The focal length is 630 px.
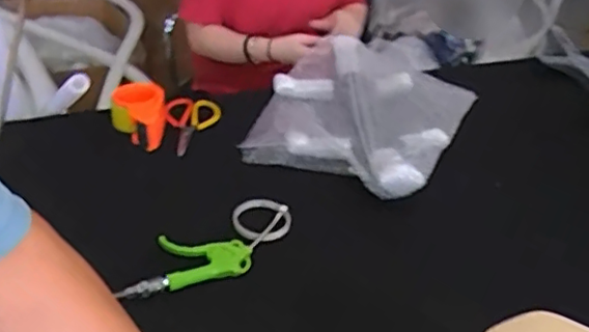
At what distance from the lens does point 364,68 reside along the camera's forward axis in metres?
1.280

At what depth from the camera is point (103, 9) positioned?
2.274m

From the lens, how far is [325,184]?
40.22 inches

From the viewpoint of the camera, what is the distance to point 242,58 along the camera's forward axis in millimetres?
1397

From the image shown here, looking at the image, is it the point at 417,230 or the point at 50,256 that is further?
the point at 417,230

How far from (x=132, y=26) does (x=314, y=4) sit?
915mm

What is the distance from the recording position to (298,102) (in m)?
1.199

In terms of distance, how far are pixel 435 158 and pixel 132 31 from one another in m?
1.348

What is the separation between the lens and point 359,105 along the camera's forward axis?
3.843ft

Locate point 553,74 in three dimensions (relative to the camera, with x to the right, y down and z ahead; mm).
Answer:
(580, -206, 1420)

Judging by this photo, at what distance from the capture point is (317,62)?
130.2 cm

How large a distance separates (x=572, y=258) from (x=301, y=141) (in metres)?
0.926

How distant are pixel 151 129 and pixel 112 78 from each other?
850mm

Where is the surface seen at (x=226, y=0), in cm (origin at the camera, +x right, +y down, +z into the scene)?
(-15.2, -37.1, 142.0)

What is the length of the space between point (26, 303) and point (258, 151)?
0.642 m

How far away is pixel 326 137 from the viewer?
107.6 cm

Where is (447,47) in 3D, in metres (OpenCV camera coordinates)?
(0.453, -0.352, 1.876)

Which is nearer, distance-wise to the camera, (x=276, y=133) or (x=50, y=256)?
(x=50, y=256)

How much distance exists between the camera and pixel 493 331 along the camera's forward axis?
1.542 feet

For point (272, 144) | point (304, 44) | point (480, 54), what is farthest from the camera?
point (480, 54)

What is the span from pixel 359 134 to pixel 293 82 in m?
0.201

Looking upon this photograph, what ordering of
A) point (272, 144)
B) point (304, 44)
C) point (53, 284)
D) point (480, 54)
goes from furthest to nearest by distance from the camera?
point (480, 54) → point (304, 44) → point (272, 144) → point (53, 284)

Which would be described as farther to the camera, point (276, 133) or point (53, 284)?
point (276, 133)
